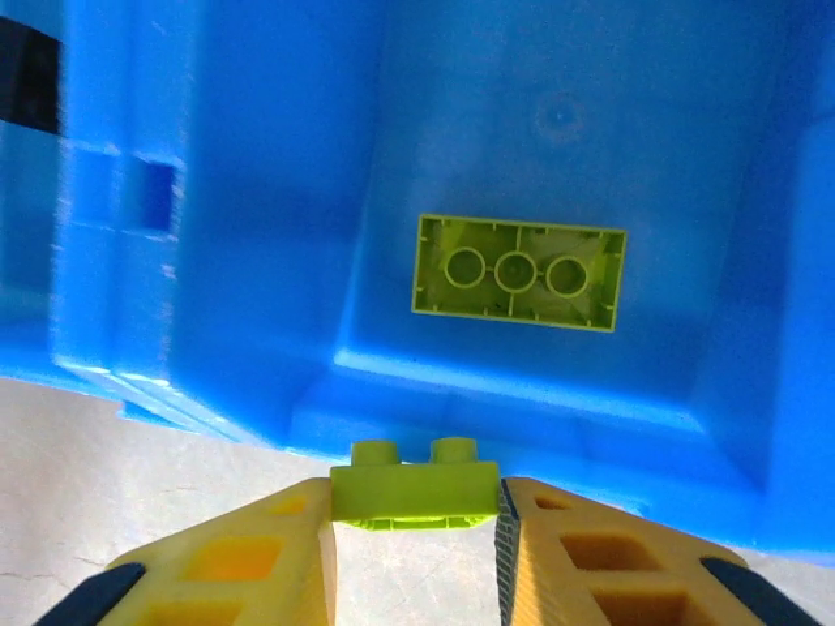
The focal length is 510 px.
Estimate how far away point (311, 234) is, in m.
0.143
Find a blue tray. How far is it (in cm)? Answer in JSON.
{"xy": [258, 150], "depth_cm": 10.5}
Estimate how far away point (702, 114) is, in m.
0.168
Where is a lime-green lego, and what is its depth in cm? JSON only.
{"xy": [552, 274], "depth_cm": 16.4}
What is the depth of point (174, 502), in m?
0.219
